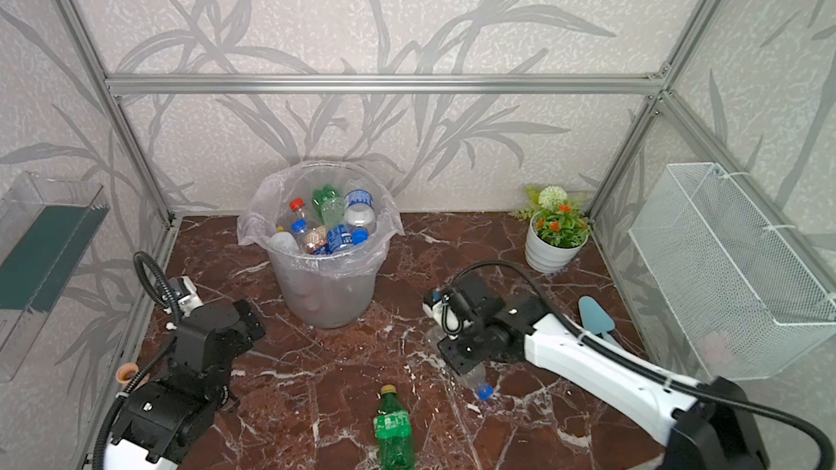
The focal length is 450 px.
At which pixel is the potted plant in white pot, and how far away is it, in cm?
(558, 230), 98.9 cm
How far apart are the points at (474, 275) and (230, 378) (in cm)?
37.1
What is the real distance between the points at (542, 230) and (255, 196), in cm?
64.4
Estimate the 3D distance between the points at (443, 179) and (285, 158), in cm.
41.5
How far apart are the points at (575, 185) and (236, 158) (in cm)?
89.5
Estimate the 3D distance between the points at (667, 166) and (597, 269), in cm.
37.2
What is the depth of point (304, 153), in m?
1.126
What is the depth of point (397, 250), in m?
1.155
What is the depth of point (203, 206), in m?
1.253
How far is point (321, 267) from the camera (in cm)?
78.7
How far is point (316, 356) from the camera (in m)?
0.963
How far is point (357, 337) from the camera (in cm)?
99.7
